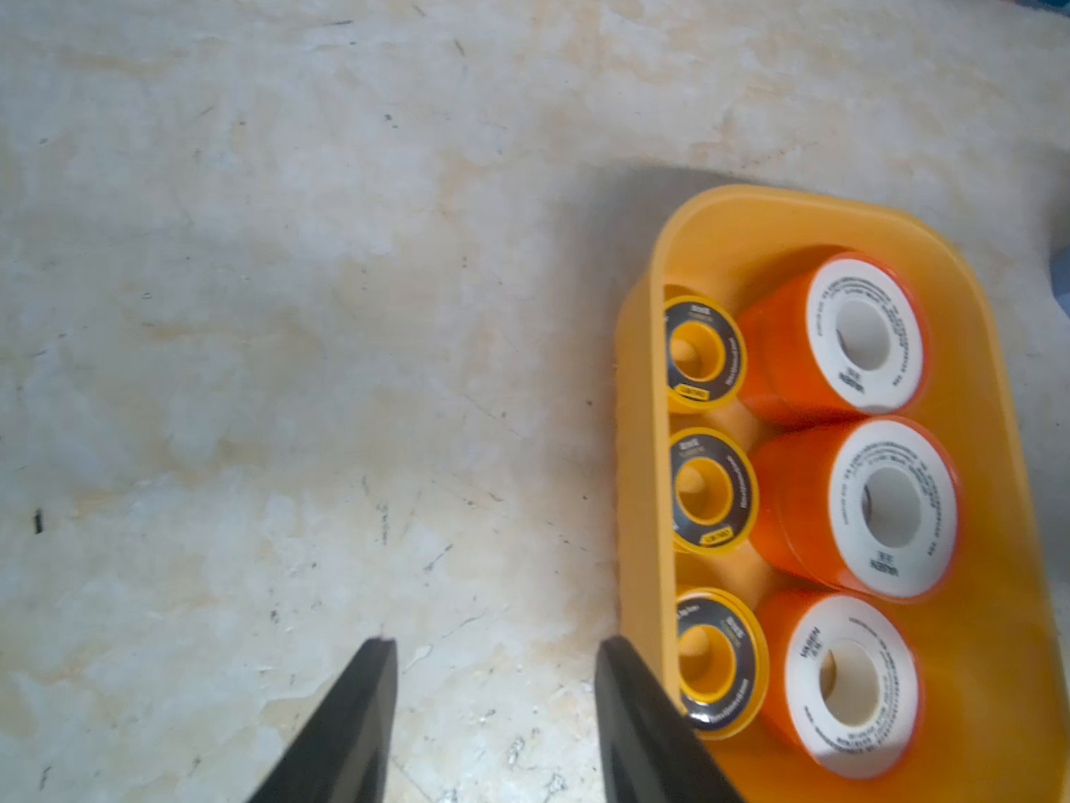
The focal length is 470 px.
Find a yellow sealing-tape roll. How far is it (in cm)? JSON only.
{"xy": [705, 345], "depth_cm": 23.8}
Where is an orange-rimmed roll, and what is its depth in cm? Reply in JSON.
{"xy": [832, 333], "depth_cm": 21.1}
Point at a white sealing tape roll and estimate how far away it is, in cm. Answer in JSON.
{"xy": [842, 706], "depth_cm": 20.8}
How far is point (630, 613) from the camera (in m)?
0.20
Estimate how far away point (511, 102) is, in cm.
27.0
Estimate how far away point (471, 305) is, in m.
0.24
